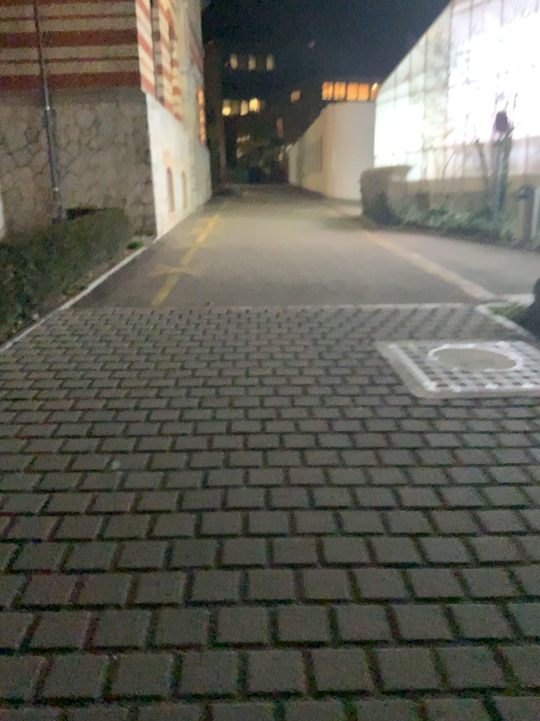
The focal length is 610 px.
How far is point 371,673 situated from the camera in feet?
6.04

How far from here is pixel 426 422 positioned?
11.9 ft

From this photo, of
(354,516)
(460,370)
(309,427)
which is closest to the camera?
(354,516)

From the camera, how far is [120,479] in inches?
116

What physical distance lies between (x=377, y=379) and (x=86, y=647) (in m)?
2.87

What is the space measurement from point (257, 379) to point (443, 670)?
2.69 meters

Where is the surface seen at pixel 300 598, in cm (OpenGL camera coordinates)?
(11, -83, -215)

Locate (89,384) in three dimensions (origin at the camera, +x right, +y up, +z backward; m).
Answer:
(-1.24, -0.17, -4.21)

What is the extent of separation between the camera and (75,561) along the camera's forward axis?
7.68 ft

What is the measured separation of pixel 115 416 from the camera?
12.1 feet

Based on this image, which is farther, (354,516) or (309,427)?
(309,427)

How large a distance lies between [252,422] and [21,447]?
1283 mm

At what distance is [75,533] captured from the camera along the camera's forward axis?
2521 mm

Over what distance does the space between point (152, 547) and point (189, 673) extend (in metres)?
0.67

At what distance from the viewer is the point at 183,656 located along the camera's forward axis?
189cm

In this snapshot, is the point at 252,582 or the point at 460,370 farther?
the point at 460,370

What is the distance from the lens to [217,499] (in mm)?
2793

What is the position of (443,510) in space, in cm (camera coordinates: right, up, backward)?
(76, -66, -271)

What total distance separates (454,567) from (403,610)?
0.34 m

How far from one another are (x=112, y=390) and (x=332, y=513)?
199cm

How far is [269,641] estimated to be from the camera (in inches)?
76.8

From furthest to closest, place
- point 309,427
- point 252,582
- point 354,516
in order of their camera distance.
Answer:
point 309,427, point 354,516, point 252,582
